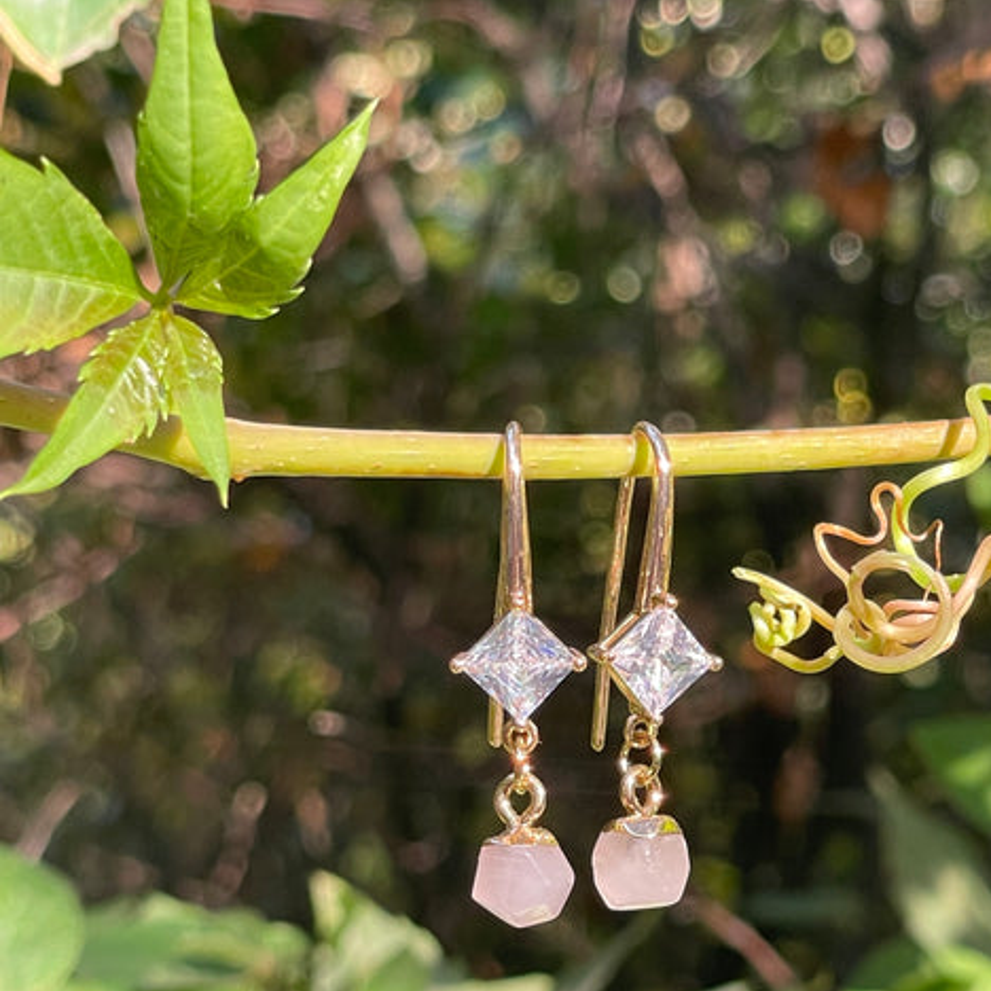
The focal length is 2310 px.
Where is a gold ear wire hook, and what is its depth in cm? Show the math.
Position in the image: (646, 562)
Opposite edges: (591, 748), (655, 426)
Span in pixels = sqrt((655 - 591)^2 + (748 - 426)^2) = 328 px
Real span ≈ 2.3 cm
Distance = focal length * real span / span in pixels = 2310 * 2.3 / 328 = 16.2 cm
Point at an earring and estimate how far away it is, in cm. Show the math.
Position in the image: (515, 697)
Opposite edges: (511, 422), (524, 926)
Span in pixels = sqrt((524 - 511)^2 + (926 - 422)^2) = 504 px
Real span ≈ 3.5 cm
Distance = focal length * real span / span in pixels = 2310 * 3.5 / 504 = 16.0 cm
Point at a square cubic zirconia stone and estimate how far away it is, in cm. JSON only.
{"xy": [517, 663], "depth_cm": 16.1}
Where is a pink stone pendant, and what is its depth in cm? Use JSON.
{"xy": [521, 877], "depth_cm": 16.4}
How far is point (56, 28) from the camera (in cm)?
16.4
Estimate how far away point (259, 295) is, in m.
0.155
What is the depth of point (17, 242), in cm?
14.8
